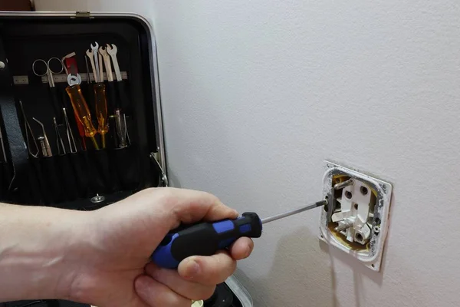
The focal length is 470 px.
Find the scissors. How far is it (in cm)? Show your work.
Location: (49, 72)
Endpoints: (44, 60), (60, 122)
Apparent size = sqrt((60 - 44)^2 + (122 - 60)^2) = 64 px
True size: about 11.2 cm
Distance from the camera = focal length * true size / apparent size = 470 * 11.2 / 64 = 82.2 cm
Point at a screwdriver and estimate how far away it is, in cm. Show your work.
Location: (214, 236)
Endpoints: (151, 257), (326, 200)
Apparent size = sqrt((326 - 151)^2 + (257 - 200)^2) = 184 px
True size: about 21.5 cm
Distance from the camera = focal length * true size / apparent size = 470 * 21.5 / 184 = 54.9 cm
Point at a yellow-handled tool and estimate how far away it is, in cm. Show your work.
Location: (82, 111)
Endpoints: (69, 74), (97, 149)
Apparent size = sqrt((97 - 69)^2 + (149 - 74)^2) = 80 px
True size: about 14.2 cm
Distance from the camera = focal length * true size / apparent size = 470 * 14.2 / 80 = 83.4 cm
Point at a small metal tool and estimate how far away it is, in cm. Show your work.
Location: (27, 133)
Endpoints: (19, 100), (35, 157)
Apparent size = sqrt((35 - 19)^2 + (157 - 100)^2) = 59 px
True size: about 10.3 cm
Distance from the camera = focal length * true size / apparent size = 470 * 10.3 / 59 = 82.1 cm
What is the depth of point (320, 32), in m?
0.552
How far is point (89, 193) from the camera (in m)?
0.897
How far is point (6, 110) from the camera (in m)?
0.761
